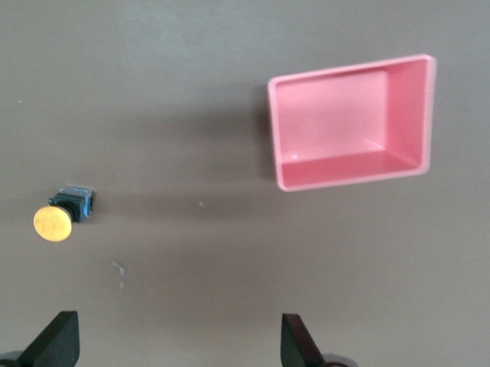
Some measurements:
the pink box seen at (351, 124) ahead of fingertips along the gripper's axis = 9.4 inches
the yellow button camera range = 13.8 inches
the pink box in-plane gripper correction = right: 7.0 inches and up: 4.5 inches
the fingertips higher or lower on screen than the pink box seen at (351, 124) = lower
